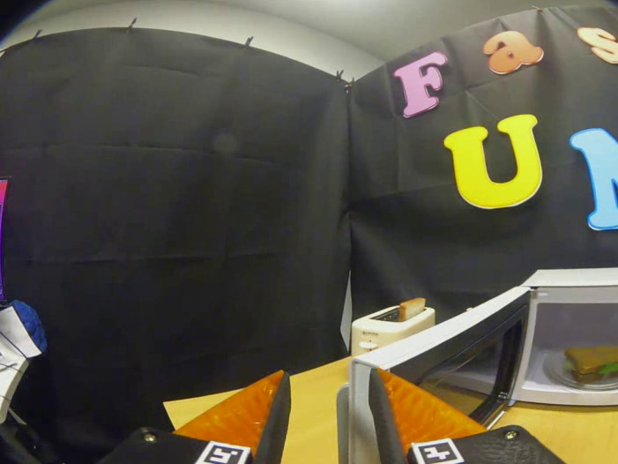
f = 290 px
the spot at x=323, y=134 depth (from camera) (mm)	1133
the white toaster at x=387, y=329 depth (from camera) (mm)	480
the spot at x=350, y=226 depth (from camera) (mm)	1126
